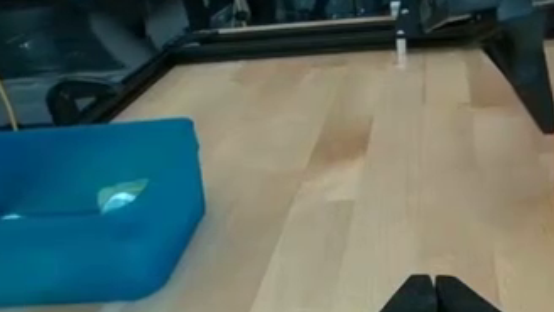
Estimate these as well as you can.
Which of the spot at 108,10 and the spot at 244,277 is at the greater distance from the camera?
The spot at 108,10.
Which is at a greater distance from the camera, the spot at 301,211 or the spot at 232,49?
The spot at 232,49.
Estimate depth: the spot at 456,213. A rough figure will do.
Approx. 14 inches.
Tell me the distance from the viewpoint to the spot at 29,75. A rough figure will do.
Approx. 142 inches.
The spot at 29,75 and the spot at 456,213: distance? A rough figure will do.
Approx. 143 inches.
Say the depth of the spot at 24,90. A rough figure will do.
Approx. 140 inches.
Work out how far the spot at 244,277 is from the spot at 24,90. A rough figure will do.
Approx. 140 inches.
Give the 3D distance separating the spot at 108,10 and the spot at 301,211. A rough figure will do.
Approx. 85 inches.
